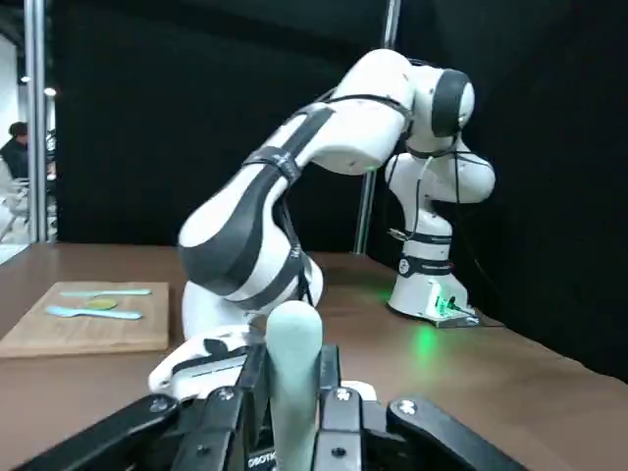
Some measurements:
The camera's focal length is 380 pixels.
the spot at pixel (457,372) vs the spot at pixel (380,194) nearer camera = the spot at pixel (457,372)
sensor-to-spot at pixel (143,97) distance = 116.8 cm
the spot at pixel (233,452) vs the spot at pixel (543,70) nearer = the spot at pixel (233,452)
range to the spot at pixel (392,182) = 89.6 cm
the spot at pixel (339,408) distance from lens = 10.2 cm
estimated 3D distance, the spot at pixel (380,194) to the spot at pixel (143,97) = 87.6 cm
